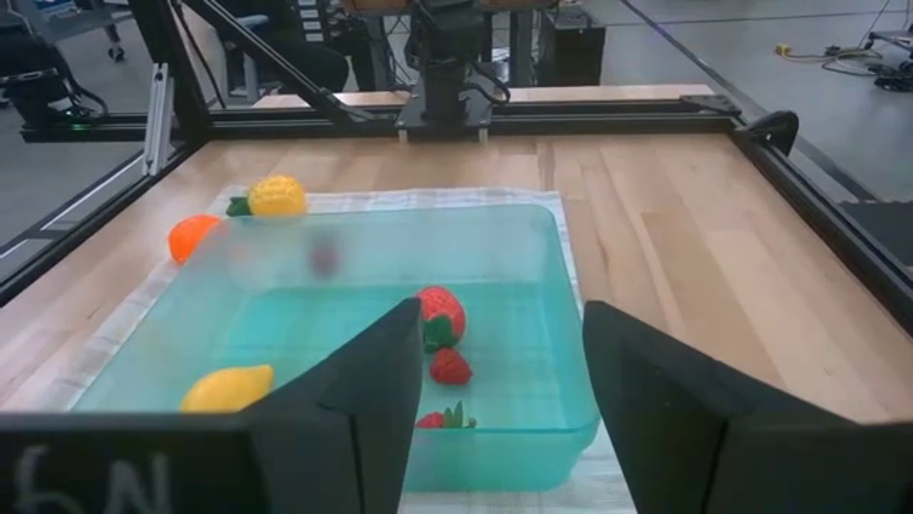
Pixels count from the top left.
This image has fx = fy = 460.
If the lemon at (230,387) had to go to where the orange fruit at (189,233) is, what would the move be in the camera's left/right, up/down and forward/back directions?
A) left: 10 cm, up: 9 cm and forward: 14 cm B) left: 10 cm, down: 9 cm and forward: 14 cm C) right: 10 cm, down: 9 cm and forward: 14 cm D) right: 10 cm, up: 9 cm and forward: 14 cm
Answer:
A
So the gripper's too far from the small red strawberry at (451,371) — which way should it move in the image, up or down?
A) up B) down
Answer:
B
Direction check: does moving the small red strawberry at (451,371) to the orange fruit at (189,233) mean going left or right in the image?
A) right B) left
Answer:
B
